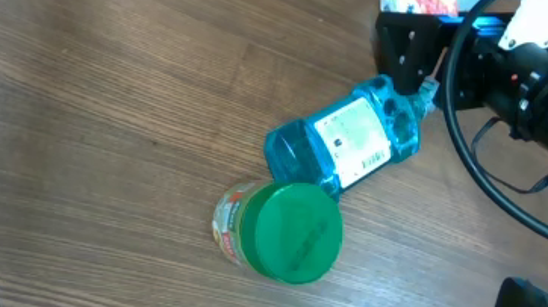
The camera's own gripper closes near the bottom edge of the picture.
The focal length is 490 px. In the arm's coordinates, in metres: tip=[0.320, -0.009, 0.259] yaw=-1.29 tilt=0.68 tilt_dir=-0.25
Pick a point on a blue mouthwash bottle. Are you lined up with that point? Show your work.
Blue mouthwash bottle: pixel (330, 147)
Going straight down, the gripper lands at: (98, 220)
Error right in the picture: about 0.170 m
Error up in the picture: about 0.058 m
Picture right, in the arm's axes = (cos(yaw), sin(yaw)) = (cos(-1.29), sin(-1.29)) = (0.277, -0.961)
Picture up, in the arm's axes = (-sin(yaw), cos(yaw)) = (0.961, 0.277)
Move = error right * picture right + error up * picture up = 0.170 * (0.277, -0.961) + 0.058 * (0.961, 0.277) = (0.103, -0.147) m
Target = tip + move = (0.320, -0.009) + (0.103, -0.147) = (0.423, -0.156) m
Distance to move = sqrt(0.103^2 + (-0.147)^2) = 0.179 m
Lined up (within 0.02 m)? 0.179 >= 0.02, so no
